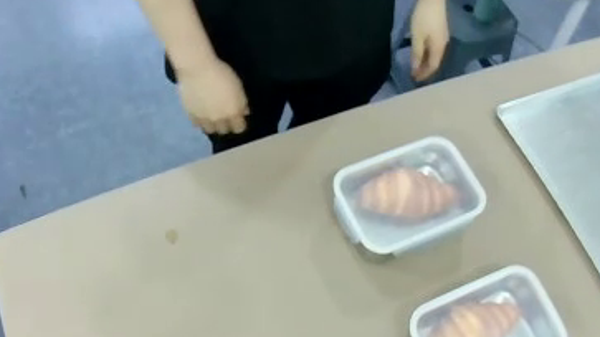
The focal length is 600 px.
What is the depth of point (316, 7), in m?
0.76
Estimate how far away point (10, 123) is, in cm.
196.1
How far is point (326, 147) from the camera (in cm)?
86.9
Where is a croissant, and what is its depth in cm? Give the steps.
Pixel: (405, 194)
Edges: (359, 194), (458, 194)
Apparent size = 458 - 359 = 99 px
True size ≈ 14.5 cm
Distance from the camera = focal length · true size / apparent size = 600 · 14.5 / 99 = 87.9 cm
